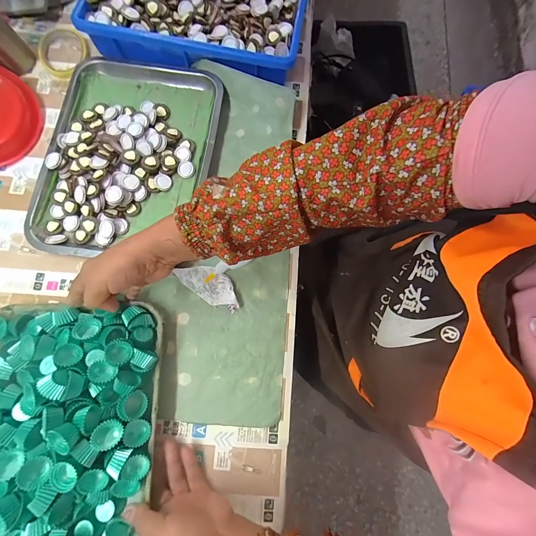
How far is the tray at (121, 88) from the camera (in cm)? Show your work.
Edge pixels: (139, 65), (86, 258)
Real size ≈ 33.2 cm
Apparent size = √((139 - 86)² + (258 - 65)²) = 200 px
Focal length ≈ 270 px
Distance = focal length × real size / apparent size = 270 × 33.2 / 200 = 44.8 cm
